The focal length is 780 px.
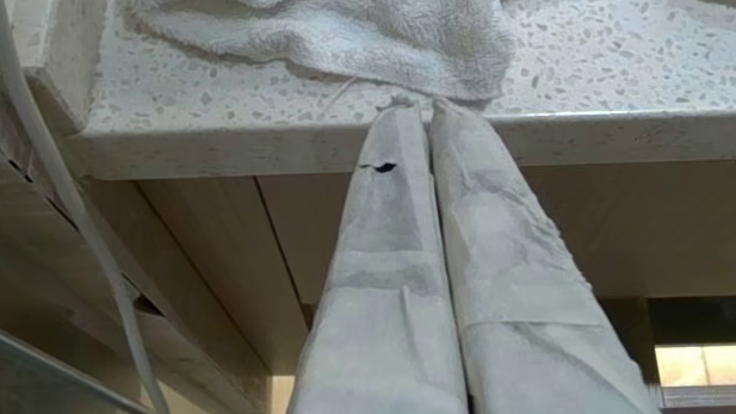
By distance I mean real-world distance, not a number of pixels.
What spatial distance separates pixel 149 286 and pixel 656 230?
11.55 inches

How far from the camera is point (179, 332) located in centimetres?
45.5

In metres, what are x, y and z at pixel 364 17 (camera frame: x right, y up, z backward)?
(-0.002, 0.068, -0.269)

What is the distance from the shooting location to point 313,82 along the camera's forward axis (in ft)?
0.880

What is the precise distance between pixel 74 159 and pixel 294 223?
0.160m

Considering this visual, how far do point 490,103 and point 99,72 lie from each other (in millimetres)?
141

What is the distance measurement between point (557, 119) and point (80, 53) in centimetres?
16.8

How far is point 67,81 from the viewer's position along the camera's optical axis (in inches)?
9.86

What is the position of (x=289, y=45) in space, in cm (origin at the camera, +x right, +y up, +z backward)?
(-2.8, 5.7, -26.5)

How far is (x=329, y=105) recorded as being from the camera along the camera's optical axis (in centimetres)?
26.6

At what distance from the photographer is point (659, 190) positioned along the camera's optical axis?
1.300ft

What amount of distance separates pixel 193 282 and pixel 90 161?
0.215m

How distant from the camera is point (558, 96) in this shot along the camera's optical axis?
0.266 metres

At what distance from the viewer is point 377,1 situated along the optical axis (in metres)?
0.269

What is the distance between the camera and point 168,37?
27.3 centimetres

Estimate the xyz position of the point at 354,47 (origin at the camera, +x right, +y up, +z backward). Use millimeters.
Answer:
(-5, 56, -266)

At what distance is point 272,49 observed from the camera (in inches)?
10.50

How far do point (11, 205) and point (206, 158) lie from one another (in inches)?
2.77
